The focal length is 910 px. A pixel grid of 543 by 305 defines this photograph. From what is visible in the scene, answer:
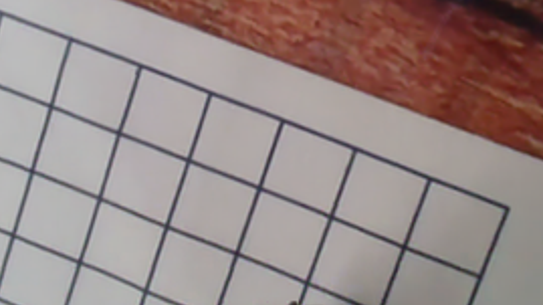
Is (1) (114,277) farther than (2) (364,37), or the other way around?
(1) (114,277)

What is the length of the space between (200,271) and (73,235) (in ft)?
0.14

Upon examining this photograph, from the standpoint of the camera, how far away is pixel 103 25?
11.02 inches

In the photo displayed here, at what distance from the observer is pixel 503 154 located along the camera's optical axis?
0.26m

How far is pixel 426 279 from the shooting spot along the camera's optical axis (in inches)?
10.86

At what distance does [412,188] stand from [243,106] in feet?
0.19

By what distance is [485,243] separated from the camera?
0.27 m

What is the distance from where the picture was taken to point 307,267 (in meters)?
0.28

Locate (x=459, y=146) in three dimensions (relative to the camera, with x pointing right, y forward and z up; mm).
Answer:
(55, 265, 2)

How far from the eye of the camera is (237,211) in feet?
0.93

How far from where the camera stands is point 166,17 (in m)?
0.28

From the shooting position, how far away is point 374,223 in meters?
0.28

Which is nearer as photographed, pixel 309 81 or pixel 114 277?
pixel 309 81

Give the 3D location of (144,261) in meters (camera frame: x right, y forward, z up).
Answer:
(-0.040, 0.294, -0.034)

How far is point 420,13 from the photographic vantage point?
0.26 m

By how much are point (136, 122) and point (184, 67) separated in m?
0.02

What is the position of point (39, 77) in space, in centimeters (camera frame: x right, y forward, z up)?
(-7.3, 28.8, 2.4)

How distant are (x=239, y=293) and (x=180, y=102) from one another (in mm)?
63

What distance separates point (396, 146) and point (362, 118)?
0.043 feet

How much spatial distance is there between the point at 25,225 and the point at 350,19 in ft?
0.41
